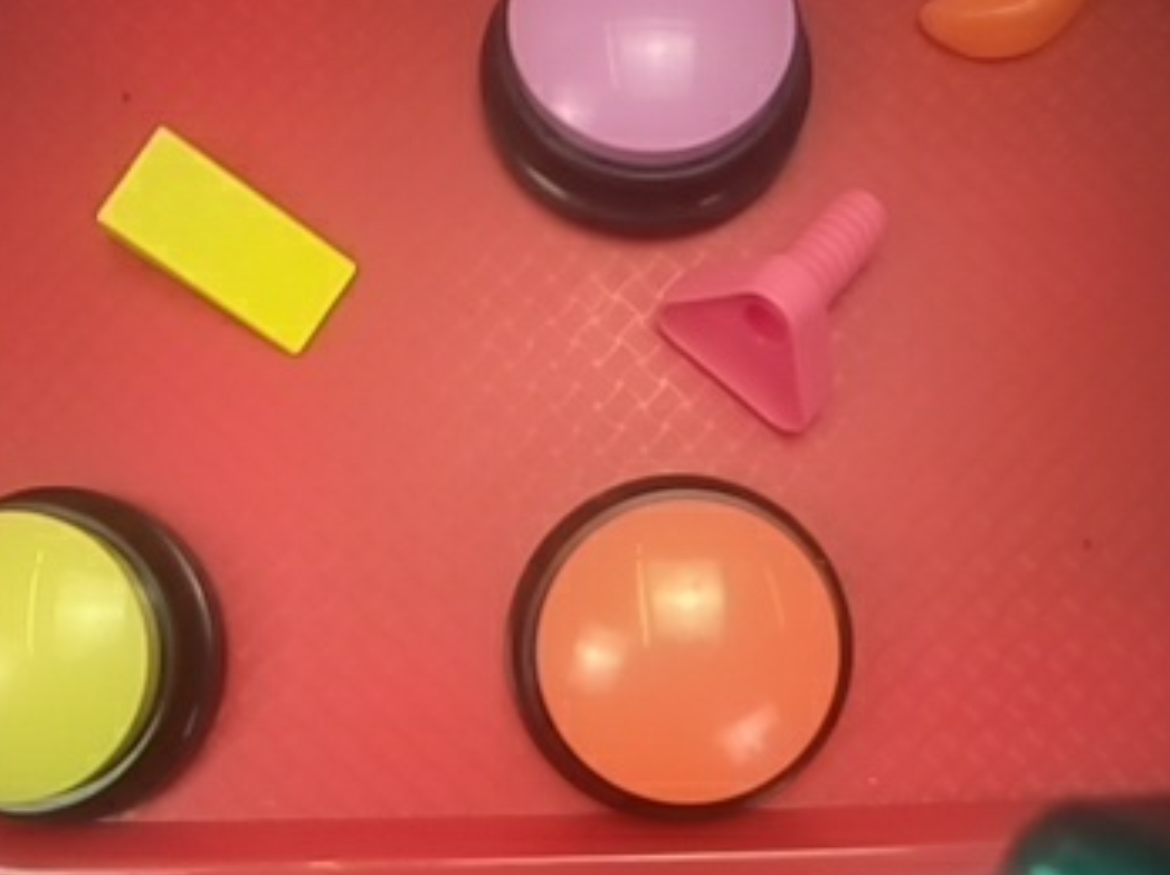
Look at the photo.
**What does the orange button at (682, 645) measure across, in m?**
~0.078 m.

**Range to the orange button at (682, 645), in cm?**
~25.1 cm.

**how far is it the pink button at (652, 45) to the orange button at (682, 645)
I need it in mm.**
~144 mm.

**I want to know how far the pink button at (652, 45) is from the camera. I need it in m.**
~0.262 m.

